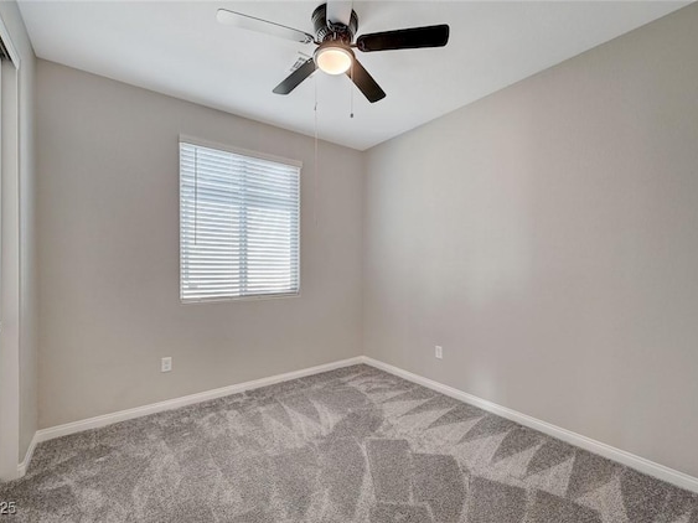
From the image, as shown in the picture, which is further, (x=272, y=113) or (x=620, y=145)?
(x=272, y=113)

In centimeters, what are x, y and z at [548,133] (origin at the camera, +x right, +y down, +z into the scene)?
(147, -95, 248)

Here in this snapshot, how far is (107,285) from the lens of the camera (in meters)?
2.50

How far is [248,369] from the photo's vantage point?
323cm

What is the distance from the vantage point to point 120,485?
1.84m

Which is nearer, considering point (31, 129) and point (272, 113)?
point (31, 129)

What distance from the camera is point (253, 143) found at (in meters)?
3.26

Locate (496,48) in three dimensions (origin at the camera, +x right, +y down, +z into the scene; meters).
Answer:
(0.99, -1.43, 2.24)

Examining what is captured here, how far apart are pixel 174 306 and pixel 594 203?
327cm

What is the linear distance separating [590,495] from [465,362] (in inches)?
50.7

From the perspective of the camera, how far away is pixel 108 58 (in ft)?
7.53

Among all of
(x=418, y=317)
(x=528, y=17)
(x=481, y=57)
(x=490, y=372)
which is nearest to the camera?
(x=528, y=17)

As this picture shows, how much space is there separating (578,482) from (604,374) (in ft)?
2.29

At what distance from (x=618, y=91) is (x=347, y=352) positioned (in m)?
3.38

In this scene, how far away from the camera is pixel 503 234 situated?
2764 mm

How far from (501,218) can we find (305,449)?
2.32 m

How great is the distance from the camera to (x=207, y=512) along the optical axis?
5.43ft

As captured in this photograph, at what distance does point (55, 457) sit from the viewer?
207cm

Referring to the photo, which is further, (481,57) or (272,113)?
(272,113)

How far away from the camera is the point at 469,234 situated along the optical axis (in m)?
3.03

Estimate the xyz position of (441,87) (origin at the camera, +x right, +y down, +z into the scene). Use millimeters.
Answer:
(754, -1421, 2715)

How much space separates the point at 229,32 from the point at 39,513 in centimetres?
284

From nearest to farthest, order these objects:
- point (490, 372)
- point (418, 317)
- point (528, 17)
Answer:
point (528, 17), point (490, 372), point (418, 317)
